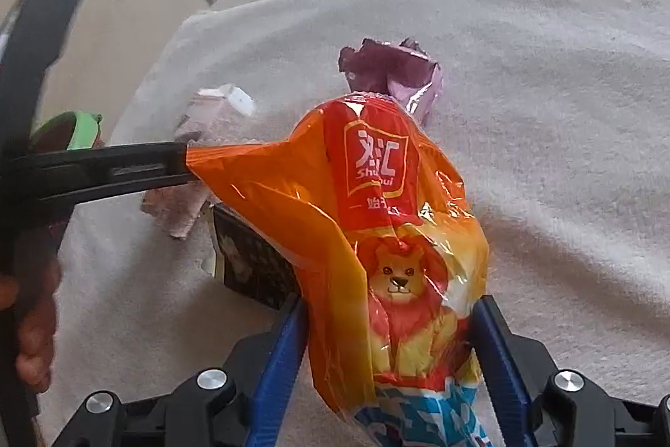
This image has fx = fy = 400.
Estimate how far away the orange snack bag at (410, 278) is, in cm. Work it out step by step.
True span ≈ 6.1 cm
Edge pixels: (309, 337), (484, 236)
Span in the image = √((484 - 309)² + (337 - 236)²) = 202 px
Distance = focal length × true span / span in the image = 400 × 6.1 / 202 = 12.1 cm
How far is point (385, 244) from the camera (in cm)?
10.8
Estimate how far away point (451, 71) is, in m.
0.242
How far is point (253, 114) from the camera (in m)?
0.272
